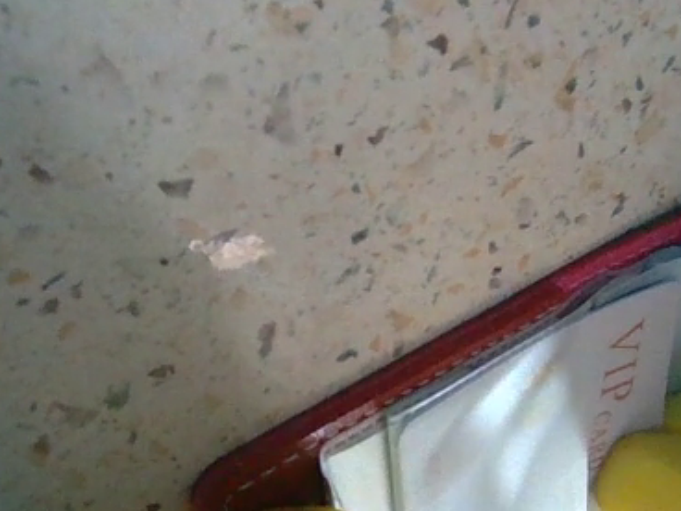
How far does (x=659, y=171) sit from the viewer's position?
0.110 meters

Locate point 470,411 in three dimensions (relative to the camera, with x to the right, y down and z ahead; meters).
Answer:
(0.018, 0.022, 0.102)

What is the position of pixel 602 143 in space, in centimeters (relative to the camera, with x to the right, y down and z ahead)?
(3.5, -1.5, 9.9)

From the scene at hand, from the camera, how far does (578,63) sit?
3.50 inches

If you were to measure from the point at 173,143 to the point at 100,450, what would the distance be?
32 mm

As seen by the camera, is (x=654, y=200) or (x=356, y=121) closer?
(x=356, y=121)

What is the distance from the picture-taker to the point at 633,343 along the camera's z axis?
0.118 metres

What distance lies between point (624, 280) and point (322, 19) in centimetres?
6.8

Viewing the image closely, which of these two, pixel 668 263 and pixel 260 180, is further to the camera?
pixel 668 263

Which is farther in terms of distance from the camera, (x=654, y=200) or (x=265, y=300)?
(x=654, y=200)

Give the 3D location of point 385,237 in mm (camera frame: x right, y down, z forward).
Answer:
(5, -2, 82)

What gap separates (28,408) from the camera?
64mm

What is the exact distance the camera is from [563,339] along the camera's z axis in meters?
0.107

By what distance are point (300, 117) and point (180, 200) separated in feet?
0.046

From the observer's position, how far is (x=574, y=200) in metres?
0.101

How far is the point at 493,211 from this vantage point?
0.300 feet

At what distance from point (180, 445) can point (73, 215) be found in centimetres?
3.0

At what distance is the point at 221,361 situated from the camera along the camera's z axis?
76mm

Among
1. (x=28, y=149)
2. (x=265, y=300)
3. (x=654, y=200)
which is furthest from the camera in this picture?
(x=654, y=200)

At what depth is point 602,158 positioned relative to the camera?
100 mm

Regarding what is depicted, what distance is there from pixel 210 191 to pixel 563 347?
6.4 cm

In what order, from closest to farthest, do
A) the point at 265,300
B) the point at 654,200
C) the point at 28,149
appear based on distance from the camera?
the point at 28,149 < the point at 265,300 < the point at 654,200

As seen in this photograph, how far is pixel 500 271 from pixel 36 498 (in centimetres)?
6.3
